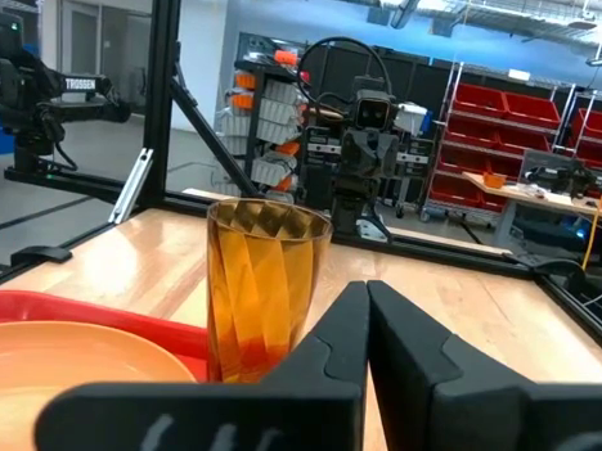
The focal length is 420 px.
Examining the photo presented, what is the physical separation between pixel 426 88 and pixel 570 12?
1946 millimetres

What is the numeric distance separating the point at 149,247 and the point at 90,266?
0.305 feet

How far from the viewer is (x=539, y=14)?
4348 mm

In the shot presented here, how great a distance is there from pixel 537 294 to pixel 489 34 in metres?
4.818

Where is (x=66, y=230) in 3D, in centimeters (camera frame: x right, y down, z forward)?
(-148.7, 3.2, 270.3)

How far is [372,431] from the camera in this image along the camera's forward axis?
1.065ft

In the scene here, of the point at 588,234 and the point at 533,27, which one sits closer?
the point at 588,234

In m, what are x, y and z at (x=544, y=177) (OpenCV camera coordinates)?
(1.475, -0.288, 2.413)

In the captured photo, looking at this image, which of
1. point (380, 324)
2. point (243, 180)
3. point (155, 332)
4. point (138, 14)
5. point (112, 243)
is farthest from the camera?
point (138, 14)

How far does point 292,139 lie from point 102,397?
2.767m

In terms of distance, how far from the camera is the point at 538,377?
0.433 m

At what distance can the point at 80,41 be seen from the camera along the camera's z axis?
5012 mm

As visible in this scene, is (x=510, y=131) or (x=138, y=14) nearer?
(x=510, y=131)

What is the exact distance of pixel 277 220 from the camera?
12.46 inches

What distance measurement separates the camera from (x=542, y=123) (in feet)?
12.495

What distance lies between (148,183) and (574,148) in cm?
427.3

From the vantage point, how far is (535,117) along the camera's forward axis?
381.3 centimetres

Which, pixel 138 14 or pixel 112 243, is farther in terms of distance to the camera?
pixel 138 14

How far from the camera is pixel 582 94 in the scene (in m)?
3.903

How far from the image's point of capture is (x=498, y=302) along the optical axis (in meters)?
0.606

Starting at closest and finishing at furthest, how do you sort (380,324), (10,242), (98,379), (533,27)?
(380,324) → (98,379) → (10,242) → (533,27)

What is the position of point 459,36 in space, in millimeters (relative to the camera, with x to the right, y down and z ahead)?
(1804, -2146, 4576)

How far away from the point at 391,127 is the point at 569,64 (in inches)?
202.47
